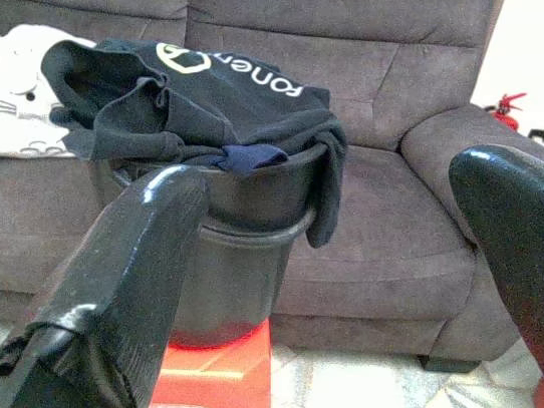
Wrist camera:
(1) If I'm looking through this camera, how far away is the spot at pixel (307,360)?
Solution: 41.6 inches
(2) Let me know the depth of the spot at pixel (295,355).
Solution: 41.9 inches
(3) Who's closer to the camera, the spot at pixel (164,118) or the spot at pixel (208,330)?
Solution: The spot at pixel (164,118)
(4) Between the spot at pixel (307,360) and the spot at pixel (161,247), what's the distance?
Solution: 42.0 inches
(5) Between the spot at pixel (427,390) and the spot at pixel (28,362), which is nearer the lens?
Solution: The spot at pixel (28,362)
(6) Along the viewing direction, how far away is the spot at pixel (161,247)?
Solution: 2.8 inches
(7) Between the spot at pixel (427,390) and the spot at pixel (208,330), how far is it?
Solution: 29.3 inches
(8) So how far is the spot at pixel (164,118) from the spot at pixel (295,355)?
Solution: 33.7 inches
